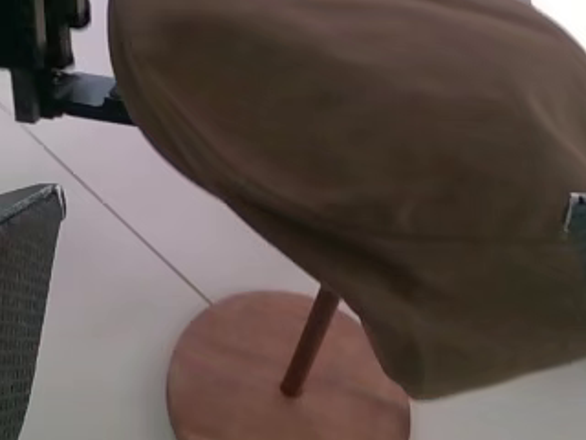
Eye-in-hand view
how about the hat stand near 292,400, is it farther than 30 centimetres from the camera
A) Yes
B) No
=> A
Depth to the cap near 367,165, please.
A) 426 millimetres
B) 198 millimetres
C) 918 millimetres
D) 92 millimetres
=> B
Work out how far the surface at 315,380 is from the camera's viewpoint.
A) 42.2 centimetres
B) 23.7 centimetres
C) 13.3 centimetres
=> A
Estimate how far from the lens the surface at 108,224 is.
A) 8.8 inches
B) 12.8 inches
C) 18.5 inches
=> C
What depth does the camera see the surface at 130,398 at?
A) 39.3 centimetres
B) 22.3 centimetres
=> A
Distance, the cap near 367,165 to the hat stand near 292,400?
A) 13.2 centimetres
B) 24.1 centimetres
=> B
